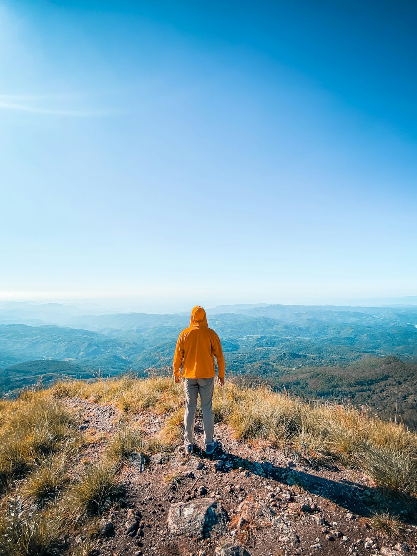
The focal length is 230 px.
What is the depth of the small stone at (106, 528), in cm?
291.2
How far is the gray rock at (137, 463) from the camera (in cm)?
425.4
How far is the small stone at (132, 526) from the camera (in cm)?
298.4
